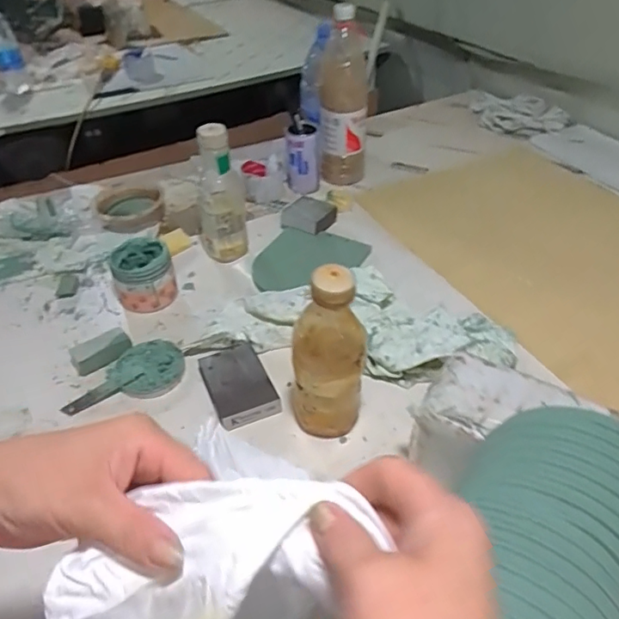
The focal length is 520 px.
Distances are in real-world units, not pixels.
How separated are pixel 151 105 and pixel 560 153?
1.054 m

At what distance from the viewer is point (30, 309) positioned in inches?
29.76

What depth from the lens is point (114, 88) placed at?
1.484 m

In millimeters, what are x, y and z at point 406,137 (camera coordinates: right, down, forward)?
(231, -410, 1245)

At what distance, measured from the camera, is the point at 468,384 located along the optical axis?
19.84 inches

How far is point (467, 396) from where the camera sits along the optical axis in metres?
0.495

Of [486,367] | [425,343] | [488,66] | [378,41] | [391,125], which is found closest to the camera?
[486,367]

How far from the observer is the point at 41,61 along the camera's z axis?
1.552 metres

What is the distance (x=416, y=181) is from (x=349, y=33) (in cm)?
30.1

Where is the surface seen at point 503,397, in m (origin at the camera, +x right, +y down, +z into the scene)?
(0.182, 0.083, 0.488)

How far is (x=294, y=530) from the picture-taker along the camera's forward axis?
0.237 metres

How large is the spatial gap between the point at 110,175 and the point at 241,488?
0.998 m

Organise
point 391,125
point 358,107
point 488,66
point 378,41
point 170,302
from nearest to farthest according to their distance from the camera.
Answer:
point 170,302
point 358,107
point 391,125
point 488,66
point 378,41

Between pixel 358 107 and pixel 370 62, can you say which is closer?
pixel 358 107

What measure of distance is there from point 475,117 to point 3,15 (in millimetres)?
1298

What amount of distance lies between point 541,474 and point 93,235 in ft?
2.640

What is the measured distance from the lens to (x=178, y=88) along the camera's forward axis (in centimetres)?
143.1

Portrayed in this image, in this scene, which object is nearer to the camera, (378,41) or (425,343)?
(425,343)

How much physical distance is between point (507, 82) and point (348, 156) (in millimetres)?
719

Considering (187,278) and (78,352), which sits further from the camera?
(187,278)

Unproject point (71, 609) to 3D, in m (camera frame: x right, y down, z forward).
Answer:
(-0.115, 0.145, 0.253)

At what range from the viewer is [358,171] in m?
1.060

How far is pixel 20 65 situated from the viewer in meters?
1.418
